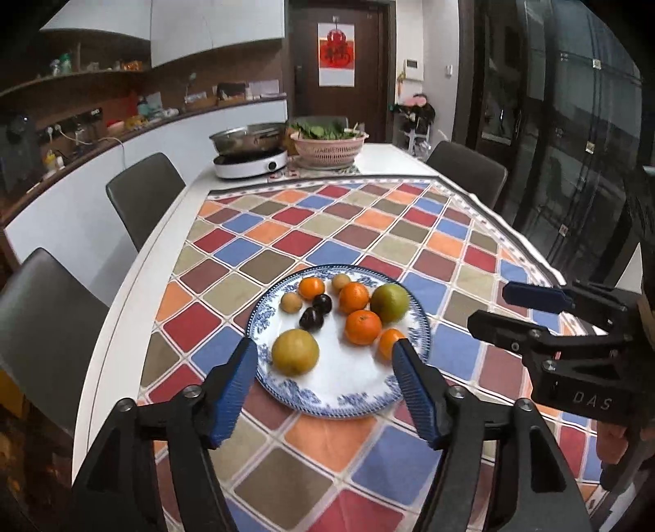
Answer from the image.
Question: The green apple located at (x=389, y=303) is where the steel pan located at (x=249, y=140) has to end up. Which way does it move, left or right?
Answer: right

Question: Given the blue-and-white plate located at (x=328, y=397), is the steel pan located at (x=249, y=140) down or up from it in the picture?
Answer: up

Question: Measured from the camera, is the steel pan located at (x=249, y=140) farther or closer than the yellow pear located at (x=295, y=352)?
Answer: farther

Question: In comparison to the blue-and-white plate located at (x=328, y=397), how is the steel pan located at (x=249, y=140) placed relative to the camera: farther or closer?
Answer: farther

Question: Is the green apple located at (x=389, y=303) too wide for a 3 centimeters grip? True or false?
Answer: true

